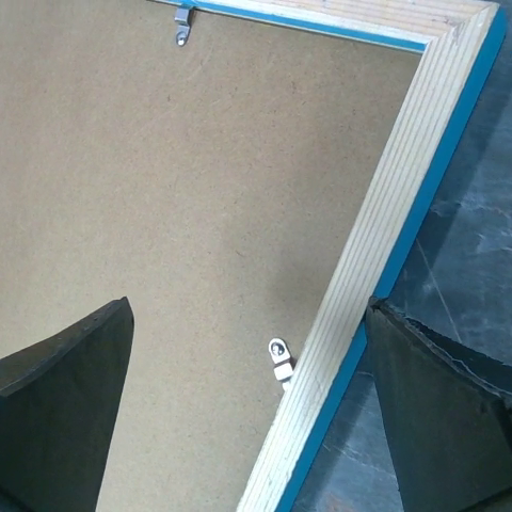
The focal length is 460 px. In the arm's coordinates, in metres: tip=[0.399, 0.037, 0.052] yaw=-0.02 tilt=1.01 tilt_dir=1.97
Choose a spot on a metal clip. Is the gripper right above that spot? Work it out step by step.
Metal clip: pixel (283, 363)
Spot straight below the gripper: (301, 300)
Gap right in the picture ~ -0.008 m
Gap up in the picture ~ -0.026 m
Picture right, in the arm's axes = (cos(yaw), sin(yaw)) = (cos(-0.02), sin(-0.02)) = (1.000, -0.020)
Picture up, in the arm's axes = (-sin(yaw), cos(yaw)) = (0.020, 1.000)
Move = gap right * picture right + gap up * picture up = -0.008 * (1.000, -0.020) + (-0.026) * (0.020, 1.000) = (-0.009, -0.026) m
Goal = tip + move = (0.399, 0.037) + (-0.009, -0.026) = (0.390, 0.011) m
Distance to move = sqrt((-0.009)**2 + (-0.026)**2) = 0.028 m
Lined up (within 0.02 m)? 0.028 >= 0.02, so no
